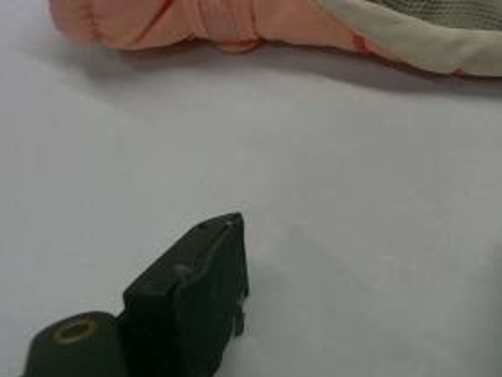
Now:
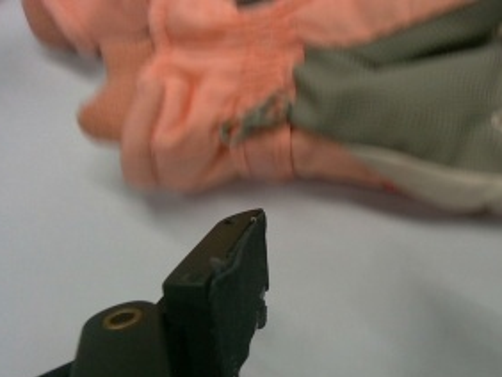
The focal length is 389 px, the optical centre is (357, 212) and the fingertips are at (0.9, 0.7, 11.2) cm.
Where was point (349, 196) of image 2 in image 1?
[317, 64]
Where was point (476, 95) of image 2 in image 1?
out of view
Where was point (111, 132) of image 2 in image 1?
out of view
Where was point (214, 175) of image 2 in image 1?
[163, 29]
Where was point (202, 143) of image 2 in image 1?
out of view
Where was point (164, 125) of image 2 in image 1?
out of view
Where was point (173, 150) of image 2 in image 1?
out of view
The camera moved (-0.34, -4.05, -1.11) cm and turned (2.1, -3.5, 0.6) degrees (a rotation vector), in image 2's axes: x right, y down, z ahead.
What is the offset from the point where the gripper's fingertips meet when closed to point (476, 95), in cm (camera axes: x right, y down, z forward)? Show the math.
In image 1: out of view, so can't triangulate
Estimated depth ≈ 13.1 cm
Right of the camera = (x − centre x) × depth ÷ focal length = (476 − 357) × 13.1 ÷ 389 = 4.0 cm
Down from the camera = (y − centre y) × depth ÷ focal length = (95 − 212) × 13.1 ÷ 389 = -3.9 cm
From the fingertips = (right, down, depth) − fingertips = (4.0, -3.9, 13.1) − (0.9, 0.7, 11.2) = (3.1, -4.6, 1.9) cm
If I closed now, would that point be between the fingertips? no
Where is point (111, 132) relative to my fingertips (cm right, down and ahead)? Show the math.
In image 1: out of view, so can't triangulate
Estimated depth ≈ 15.6 cm
Right of the camera ≈ -10.0 cm
Down from the camera ≈ -3.3 cm
From the fingertips = (right, down, depth) − fingertips = (-10.0, -3.3, 15.6) − (0.9, 0.7, 11.2) = (-10.9, -4.0, 4.4) cm
If I closed now, would that point be between the fingertips? no
